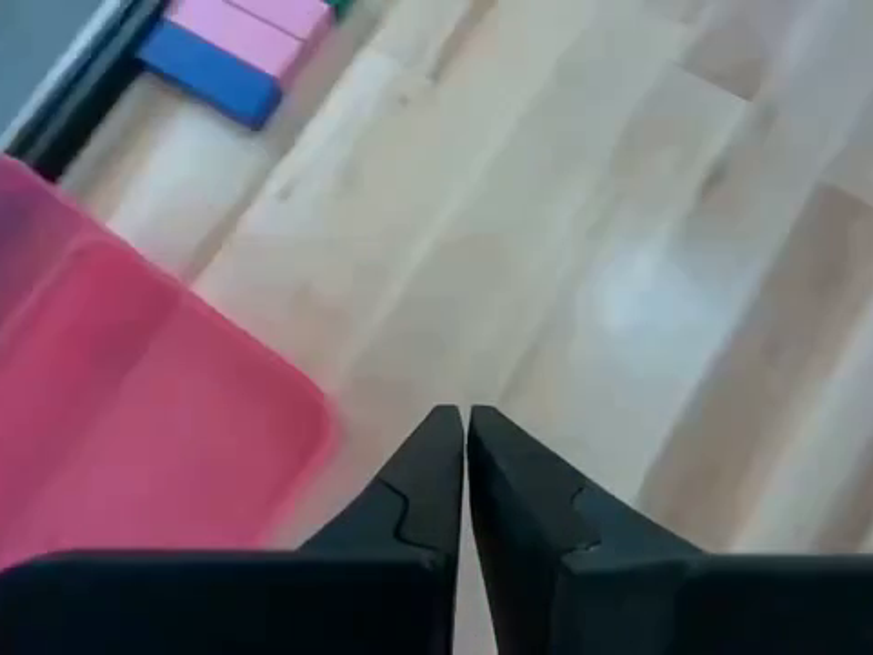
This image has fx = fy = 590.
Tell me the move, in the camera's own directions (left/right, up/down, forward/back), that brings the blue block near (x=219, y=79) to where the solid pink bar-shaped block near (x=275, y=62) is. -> Right: 0.028 metres, up: 0.008 metres, back: 0.001 metres.
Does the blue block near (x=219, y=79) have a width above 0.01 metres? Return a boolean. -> True
